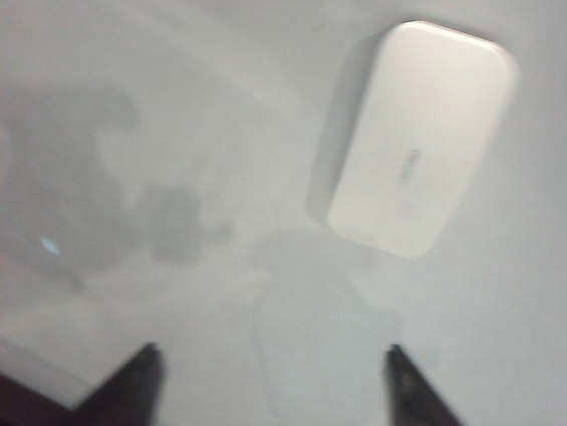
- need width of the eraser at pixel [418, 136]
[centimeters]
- I'd put it at 7.0 centimeters.
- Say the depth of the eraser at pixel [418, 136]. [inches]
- It's about 9.7 inches away.
